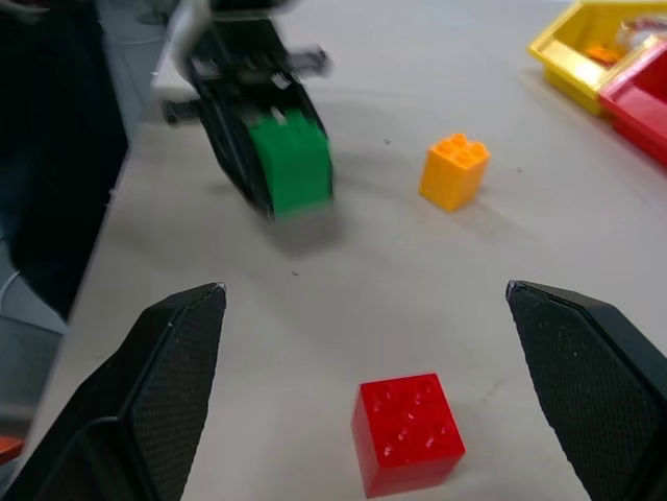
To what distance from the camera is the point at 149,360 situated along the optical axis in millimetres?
64

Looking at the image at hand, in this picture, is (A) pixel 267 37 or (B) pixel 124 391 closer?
(B) pixel 124 391

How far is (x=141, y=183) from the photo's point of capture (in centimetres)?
27.7

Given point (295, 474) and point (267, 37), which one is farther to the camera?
point (267, 37)

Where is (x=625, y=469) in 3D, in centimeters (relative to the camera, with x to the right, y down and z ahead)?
(4.6, 3.4, 6.3)

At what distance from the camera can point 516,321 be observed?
3.91 inches

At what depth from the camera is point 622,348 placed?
6.6 cm

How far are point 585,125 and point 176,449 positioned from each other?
453mm

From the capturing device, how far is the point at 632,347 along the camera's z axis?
66mm

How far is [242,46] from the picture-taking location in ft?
0.720

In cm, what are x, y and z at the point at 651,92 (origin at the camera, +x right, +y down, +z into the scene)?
(31.2, -15.2, 39.7)

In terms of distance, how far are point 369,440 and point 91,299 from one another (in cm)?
15.8

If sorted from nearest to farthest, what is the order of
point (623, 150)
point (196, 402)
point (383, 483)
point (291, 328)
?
point (196, 402) → point (383, 483) → point (291, 328) → point (623, 150)

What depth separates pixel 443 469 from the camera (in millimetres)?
147

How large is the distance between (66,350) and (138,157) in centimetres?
15.9

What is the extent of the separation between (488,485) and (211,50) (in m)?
0.242

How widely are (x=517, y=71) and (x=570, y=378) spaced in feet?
1.633

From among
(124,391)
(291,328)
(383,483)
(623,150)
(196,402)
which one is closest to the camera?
(124,391)

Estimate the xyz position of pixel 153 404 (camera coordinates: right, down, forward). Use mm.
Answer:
(-27, 23, 62)

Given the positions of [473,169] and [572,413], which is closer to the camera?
[572,413]

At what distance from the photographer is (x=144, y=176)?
28.2cm

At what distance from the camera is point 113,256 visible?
232 mm
